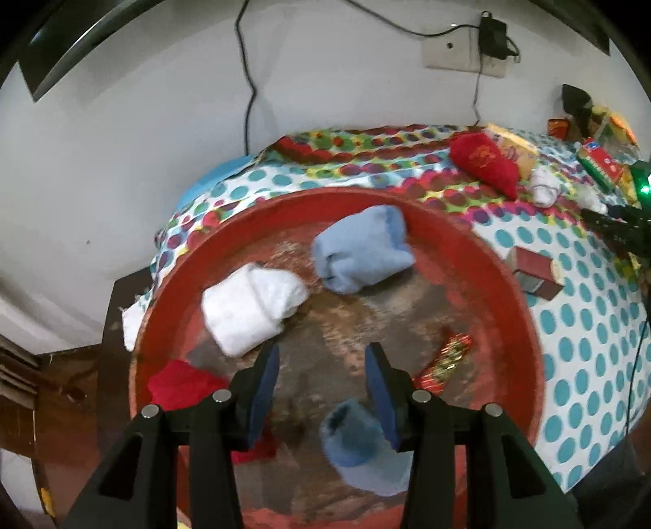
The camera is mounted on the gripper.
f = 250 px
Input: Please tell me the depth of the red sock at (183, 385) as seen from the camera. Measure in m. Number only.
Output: 0.148
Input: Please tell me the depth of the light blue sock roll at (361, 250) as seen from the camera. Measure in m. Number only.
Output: 0.174
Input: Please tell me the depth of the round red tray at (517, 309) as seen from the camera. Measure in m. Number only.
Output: 0.143
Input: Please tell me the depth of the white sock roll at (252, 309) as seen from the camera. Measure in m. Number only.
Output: 0.176
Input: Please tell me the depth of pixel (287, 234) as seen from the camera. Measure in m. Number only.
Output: 0.255
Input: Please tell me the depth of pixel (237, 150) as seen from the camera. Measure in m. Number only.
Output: 0.335
